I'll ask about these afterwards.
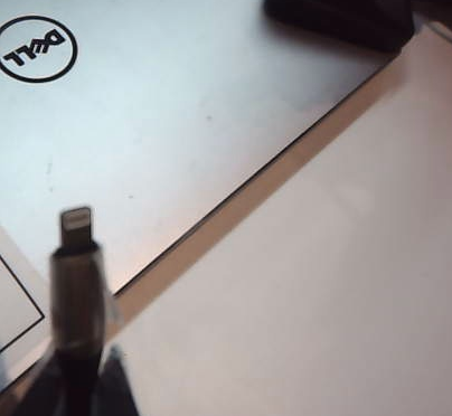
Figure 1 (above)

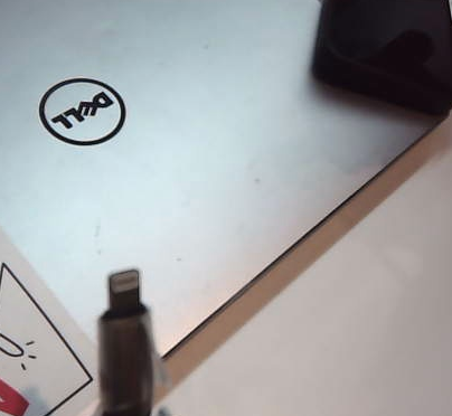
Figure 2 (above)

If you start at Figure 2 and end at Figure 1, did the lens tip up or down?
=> Down
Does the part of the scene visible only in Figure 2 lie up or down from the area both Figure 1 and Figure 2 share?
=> Up
